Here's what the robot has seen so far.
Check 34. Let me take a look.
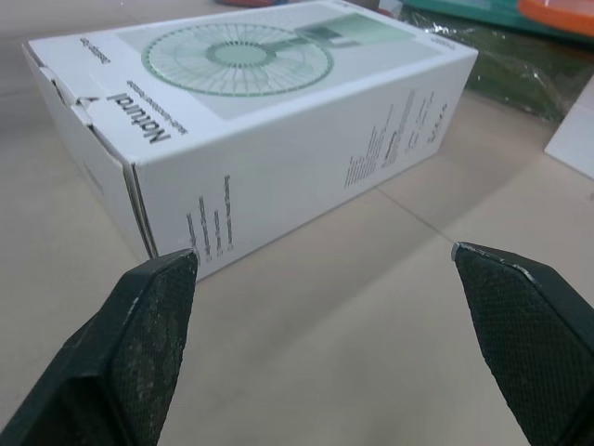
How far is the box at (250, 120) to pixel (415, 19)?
348 mm.
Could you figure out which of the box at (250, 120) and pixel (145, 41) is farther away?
Pixel (145, 41).
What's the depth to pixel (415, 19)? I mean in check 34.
406 mm.
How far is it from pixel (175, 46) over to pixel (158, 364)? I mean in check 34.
189 mm.
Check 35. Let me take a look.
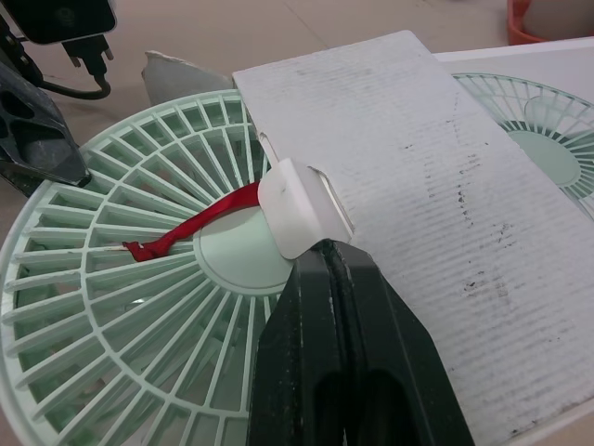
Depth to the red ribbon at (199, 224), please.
114 mm.
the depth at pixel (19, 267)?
100 mm.
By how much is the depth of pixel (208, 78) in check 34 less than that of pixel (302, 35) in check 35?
164 mm.
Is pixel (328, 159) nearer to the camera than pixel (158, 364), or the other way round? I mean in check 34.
Pixel (158, 364).
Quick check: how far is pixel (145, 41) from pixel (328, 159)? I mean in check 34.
123 mm.
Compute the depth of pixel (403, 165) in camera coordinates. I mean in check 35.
121 mm.
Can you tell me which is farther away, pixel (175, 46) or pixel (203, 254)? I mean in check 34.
Pixel (175, 46).
